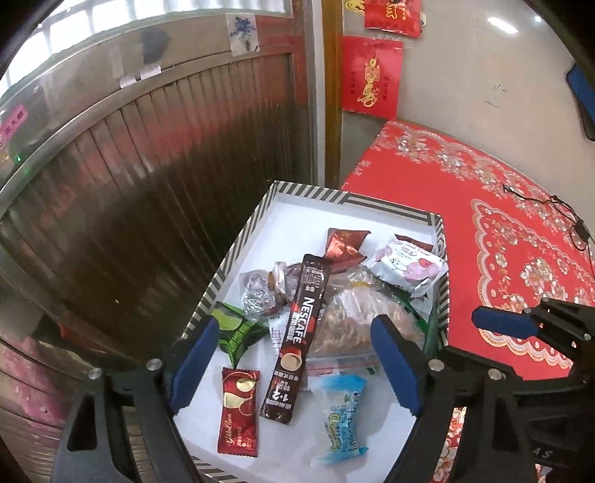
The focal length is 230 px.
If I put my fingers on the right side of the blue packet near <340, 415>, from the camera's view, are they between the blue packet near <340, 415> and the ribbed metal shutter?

no

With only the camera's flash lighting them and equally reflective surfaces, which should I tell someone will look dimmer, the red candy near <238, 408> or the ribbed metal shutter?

the ribbed metal shutter

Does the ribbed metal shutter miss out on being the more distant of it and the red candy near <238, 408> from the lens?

no

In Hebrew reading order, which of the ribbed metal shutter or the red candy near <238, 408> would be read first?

the red candy

